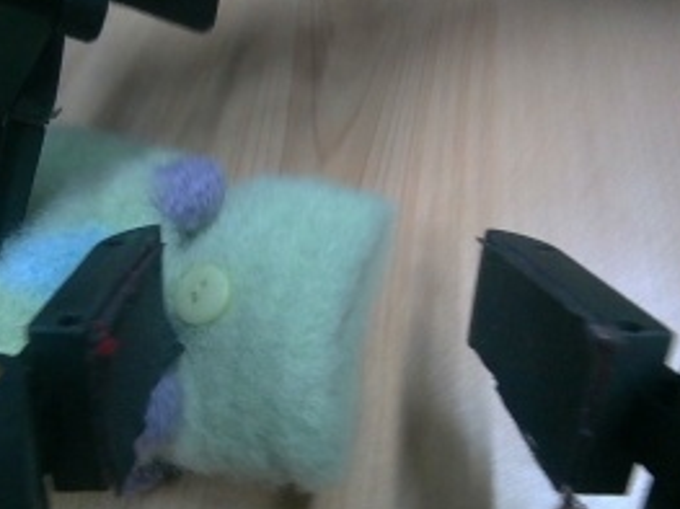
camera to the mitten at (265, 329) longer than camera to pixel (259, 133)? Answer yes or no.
no
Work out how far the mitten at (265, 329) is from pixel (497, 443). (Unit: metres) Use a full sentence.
The mitten at (265, 329) and pixel (497, 443) are 0.052 m apart.
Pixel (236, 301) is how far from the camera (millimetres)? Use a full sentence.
Measured from the camera, pixel (236, 301) is 105 mm away.
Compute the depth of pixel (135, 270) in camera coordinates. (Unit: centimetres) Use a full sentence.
The distance from the camera to pixel (135, 270) is 7.8 cm.
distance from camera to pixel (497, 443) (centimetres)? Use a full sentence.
Pixel (497, 443) is at a depth of 11.6 cm.
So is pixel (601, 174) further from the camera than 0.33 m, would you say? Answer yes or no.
no
